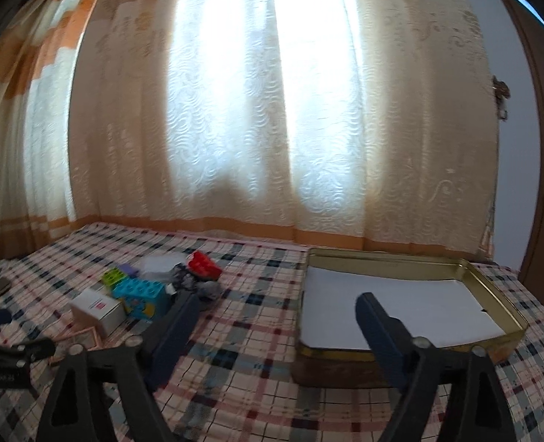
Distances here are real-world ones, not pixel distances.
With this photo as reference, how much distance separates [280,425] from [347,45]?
1.765 feet

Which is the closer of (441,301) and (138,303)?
(138,303)

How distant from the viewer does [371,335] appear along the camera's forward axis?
8.2 centimetres

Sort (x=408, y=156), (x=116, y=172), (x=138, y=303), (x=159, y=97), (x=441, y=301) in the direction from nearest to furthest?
1. (x=138, y=303)
2. (x=441, y=301)
3. (x=408, y=156)
4. (x=159, y=97)
5. (x=116, y=172)

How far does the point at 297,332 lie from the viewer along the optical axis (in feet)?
0.546

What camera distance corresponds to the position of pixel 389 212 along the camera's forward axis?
403 mm

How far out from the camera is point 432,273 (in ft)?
0.986

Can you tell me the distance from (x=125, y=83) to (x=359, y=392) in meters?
0.728

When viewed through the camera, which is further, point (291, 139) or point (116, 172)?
point (116, 172)

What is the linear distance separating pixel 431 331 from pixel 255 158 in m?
0.400

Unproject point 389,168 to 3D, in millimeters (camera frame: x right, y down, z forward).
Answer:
(221, -102, 380)

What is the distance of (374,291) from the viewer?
0.947 feet

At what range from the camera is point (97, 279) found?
287mm

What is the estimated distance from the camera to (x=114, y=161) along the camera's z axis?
48.7cm

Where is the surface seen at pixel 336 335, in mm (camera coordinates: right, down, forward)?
(68, 121, 212)

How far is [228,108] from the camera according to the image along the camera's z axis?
431 millimetres

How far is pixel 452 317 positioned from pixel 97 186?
33.53 inches

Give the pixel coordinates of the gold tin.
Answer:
[496,285]
